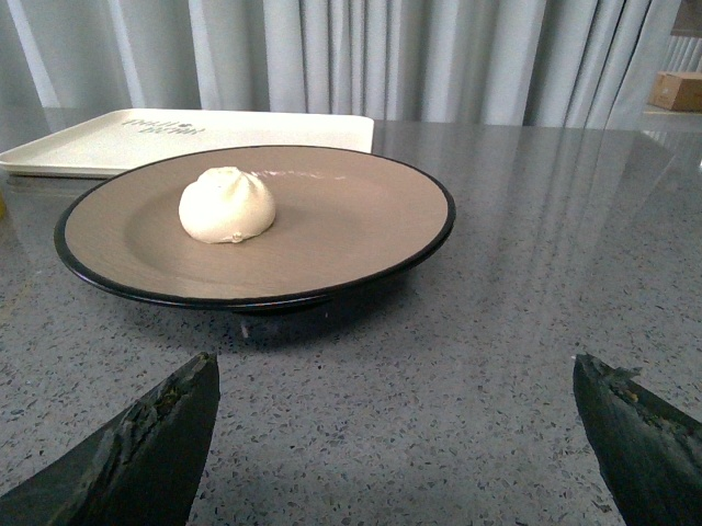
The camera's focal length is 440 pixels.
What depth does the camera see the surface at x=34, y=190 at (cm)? 40.1
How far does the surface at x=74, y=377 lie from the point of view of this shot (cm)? 19.6
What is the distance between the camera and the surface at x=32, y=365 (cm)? 20.3
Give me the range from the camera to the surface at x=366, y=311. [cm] 24.3
